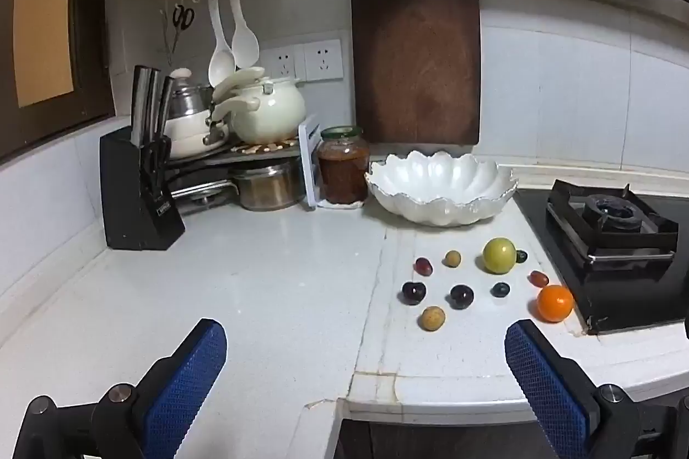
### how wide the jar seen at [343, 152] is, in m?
around 0.094 m

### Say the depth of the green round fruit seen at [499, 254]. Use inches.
around 16.6 in

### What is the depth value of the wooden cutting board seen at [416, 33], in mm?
around 611 mm

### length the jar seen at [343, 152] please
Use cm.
around 15.1 cm

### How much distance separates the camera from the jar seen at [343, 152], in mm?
around 622 mm

